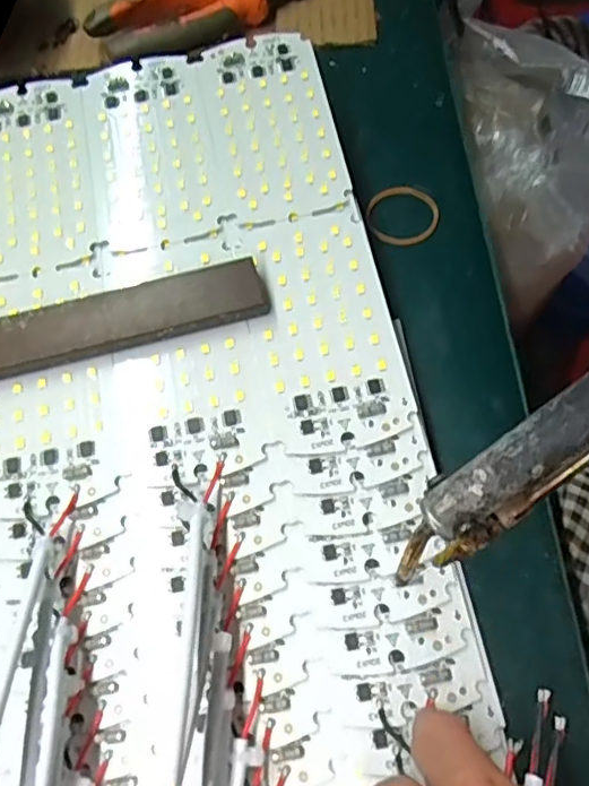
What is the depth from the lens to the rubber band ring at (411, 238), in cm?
28.5
